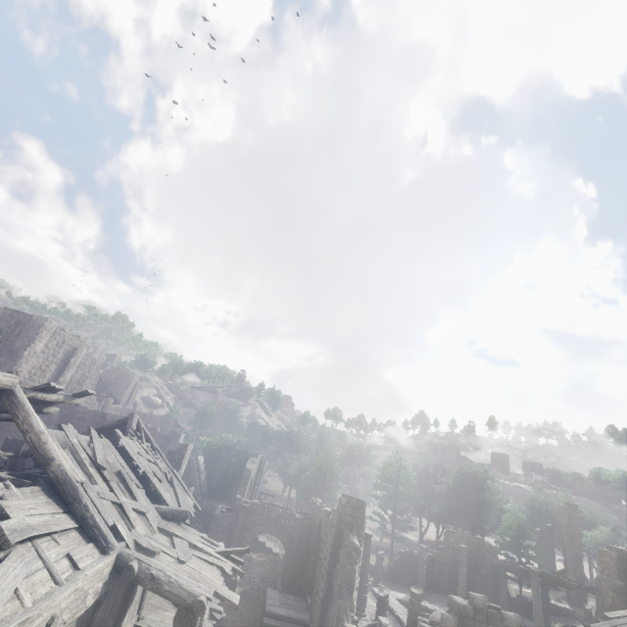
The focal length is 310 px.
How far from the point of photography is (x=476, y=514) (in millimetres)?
46219

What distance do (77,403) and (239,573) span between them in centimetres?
877

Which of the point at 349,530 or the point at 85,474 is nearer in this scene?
the point at 85,474

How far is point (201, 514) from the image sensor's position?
86.4 feet

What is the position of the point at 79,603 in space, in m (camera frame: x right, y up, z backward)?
(-4.62, -5.74, -6.20)

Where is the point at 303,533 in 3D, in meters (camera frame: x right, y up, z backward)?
(-0.71, -15.20, -21.67)

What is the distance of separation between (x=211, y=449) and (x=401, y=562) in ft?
85.1

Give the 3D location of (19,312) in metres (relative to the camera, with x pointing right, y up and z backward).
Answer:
(-25.40, 0.13, -27.05)

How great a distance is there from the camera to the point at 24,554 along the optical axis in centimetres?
556

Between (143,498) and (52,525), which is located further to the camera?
(143,498)

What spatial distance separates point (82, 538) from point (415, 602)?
12735 mm

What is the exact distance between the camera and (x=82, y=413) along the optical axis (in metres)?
24.0

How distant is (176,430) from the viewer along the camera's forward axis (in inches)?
1705

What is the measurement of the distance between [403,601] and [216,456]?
2697cm

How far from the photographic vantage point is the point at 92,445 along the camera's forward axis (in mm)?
10266

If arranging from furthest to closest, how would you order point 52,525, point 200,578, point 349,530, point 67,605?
point 349,530
point 200,578
point 52,525
point 67,605

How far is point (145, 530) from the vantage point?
9.40 m

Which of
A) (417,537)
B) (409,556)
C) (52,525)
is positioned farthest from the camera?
(417,537)

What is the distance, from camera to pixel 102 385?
4325 cm

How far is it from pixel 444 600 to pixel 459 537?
17.3 feet

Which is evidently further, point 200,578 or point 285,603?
point 285,603

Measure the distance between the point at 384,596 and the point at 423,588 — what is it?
41.5ft

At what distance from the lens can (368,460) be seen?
6050cm
